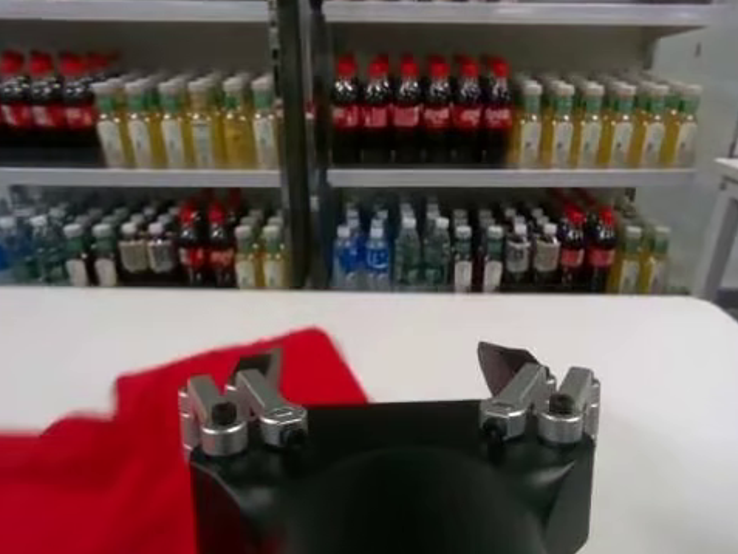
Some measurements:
Prompt: From the camera's point of view, which is nearer: pixel 616,270 or pixel 257,310?
Response: pixel 257,310

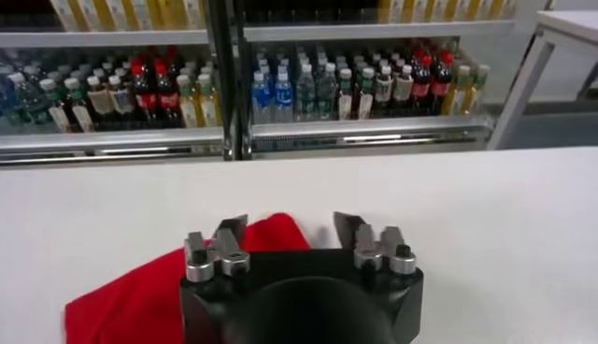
Prompt: From the camera's point of view, which is nearer: pixel 532,278 or pixel 306,33?
Response: pixel 532,278

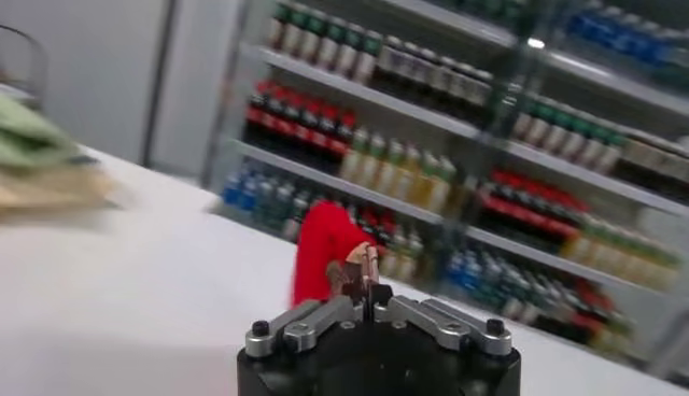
Prompt: From the camera's point of view, which is nearer: pixel 225,50 or pixel 472,166?
Response: pixel 472,166

